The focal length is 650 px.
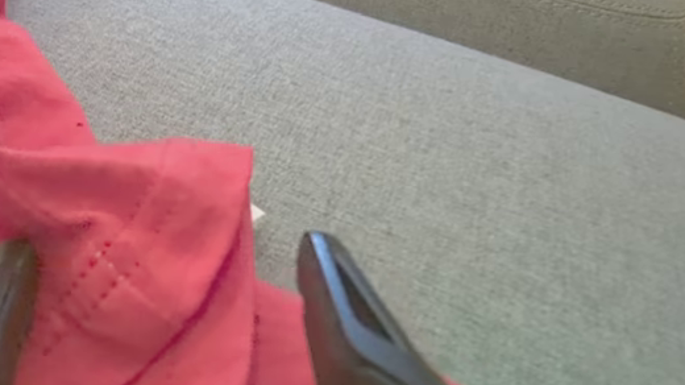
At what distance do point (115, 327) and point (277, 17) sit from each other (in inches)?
6.40

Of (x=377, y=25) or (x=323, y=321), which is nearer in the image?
(x=323, y=321)

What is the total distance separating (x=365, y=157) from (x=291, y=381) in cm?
8.4

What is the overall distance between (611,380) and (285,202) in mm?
76

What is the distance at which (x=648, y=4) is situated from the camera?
1.415 feet

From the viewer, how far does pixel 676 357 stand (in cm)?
16.1

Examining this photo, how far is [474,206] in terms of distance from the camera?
0.180 m

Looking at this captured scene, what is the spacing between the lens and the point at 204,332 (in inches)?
4.17

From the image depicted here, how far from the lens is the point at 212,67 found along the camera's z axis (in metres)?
0.198

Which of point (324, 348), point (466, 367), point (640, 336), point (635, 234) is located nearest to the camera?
point (324, 348)

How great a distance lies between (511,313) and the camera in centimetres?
15.5

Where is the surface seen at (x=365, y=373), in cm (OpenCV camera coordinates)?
(0.3, 2.2, 8.3)

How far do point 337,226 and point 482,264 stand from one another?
3.4 cm

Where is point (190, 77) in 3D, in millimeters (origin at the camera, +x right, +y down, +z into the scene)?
(-44, -34, 190)

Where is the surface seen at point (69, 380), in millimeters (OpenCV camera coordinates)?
(-42, 30, 95)

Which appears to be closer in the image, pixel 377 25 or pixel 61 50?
pixel 61 50

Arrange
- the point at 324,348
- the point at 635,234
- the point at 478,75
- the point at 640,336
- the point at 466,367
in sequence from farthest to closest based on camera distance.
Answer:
the point at 478,75 > the point at 635,234 > the point at 640,336 > the point at 466,367 > the point at 324,348

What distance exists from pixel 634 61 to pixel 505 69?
0.209 m

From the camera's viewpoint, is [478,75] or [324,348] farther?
[478,75]

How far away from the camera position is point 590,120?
23.9cm

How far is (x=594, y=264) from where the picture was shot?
0.578 feet

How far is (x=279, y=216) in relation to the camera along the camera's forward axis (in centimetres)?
15.5
